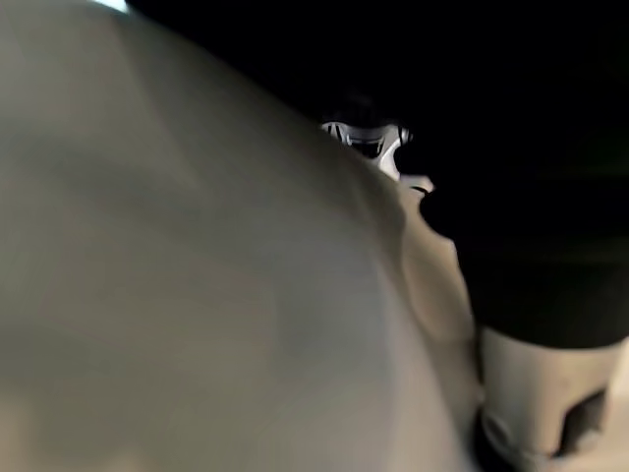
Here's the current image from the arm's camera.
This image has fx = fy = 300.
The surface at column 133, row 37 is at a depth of 11.9 cm.
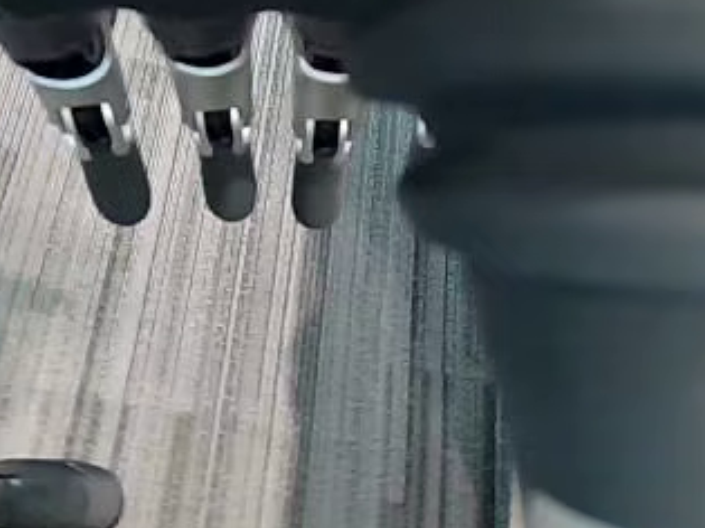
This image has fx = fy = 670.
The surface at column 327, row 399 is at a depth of 60.9 cm.
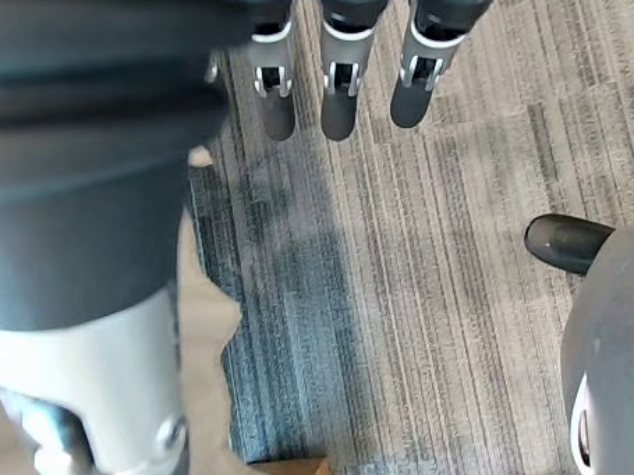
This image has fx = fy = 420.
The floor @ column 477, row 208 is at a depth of 59.0 cm.
